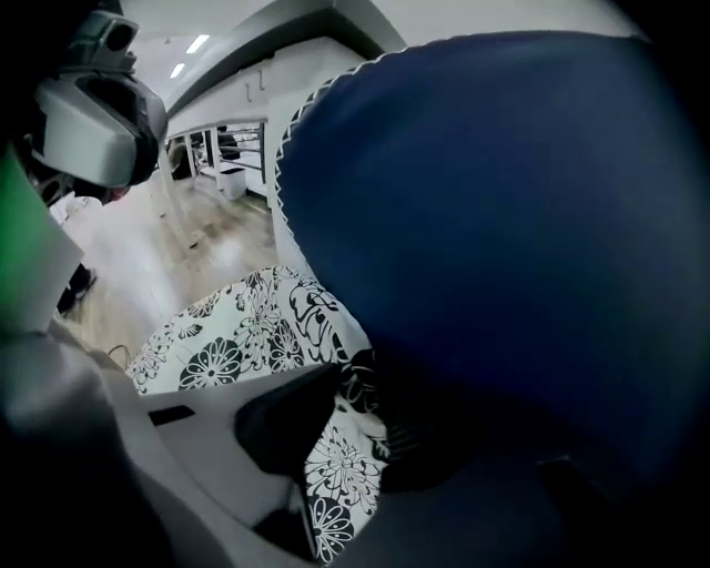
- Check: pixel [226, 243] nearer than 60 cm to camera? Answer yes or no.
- No.
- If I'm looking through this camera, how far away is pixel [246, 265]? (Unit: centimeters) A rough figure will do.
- Roughly 89 cm.
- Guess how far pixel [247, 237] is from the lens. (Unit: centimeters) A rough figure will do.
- Roughly 103 cm.
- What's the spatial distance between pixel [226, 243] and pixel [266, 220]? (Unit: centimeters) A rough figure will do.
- Roughly 35 cm.
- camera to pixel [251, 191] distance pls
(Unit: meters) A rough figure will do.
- Roughly 1.43 m.
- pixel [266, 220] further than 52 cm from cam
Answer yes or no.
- Yes.
